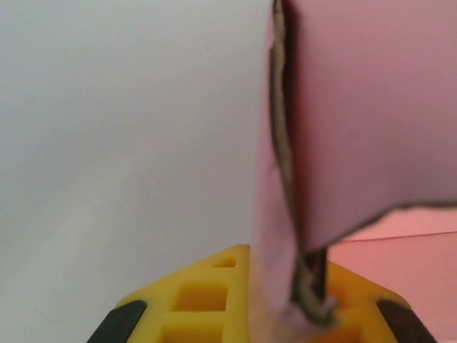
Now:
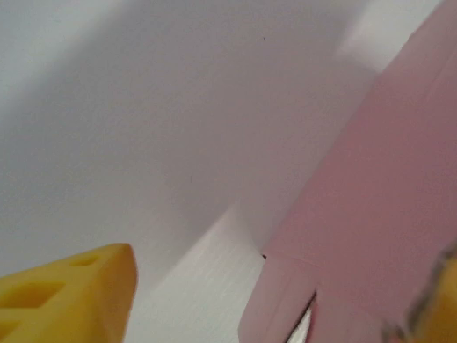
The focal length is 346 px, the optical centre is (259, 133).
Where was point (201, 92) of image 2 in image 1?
[152, 93]
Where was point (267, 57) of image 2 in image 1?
[209, 56]
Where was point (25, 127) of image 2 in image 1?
[22, 132]
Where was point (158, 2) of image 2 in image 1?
[115, 17]
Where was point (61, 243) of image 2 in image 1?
[52, 217]
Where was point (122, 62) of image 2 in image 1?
[89, 74]
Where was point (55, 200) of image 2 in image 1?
[46, 186]
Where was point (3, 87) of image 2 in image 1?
[5, 103]
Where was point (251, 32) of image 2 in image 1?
[195, 33]
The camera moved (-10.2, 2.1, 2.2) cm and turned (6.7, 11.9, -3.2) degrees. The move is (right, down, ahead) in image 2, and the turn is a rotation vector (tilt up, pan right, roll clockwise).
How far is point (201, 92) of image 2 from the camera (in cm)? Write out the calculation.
Same point in image 1: (152, 93)
Lens distortion: small
Corrected for the turn = (152, 93) rotated by (-6.7, -11.9, 3.2) degrees = (69, 123)
Parallax in x = 69 - 201 = -132 px
Pixels from centre = 69 - 259 = -190 px
Depth = (focal length * move right - pixels from centre * move ahead) / parallax = (346 * (-10.2) - (-190) * 2.2) / (-132) = (-3529.2 - (-418)) / (-132) = -3111.2 / (-132) = 23.6 cm
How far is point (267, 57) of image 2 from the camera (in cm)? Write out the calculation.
Same point in image 1: (209, 56)
Lens distortion: small
Corrected for the turn = (209, 56) rotated by (-6.7, -11.9, 3.2) degrees = (138, 90)
Parallax in x = 138 - 267 = -129 px
Pixels from centre = 138 - 259 = -121 px
Depth = (focal length * move right - pixels from centre * move ahead) / parallax = (346 * (-10.2) - (-121) * 2.2) / (-129) = (-3529.2 - (-266.2)) / (-129) = -3263 / (-129) = 25.3 cm
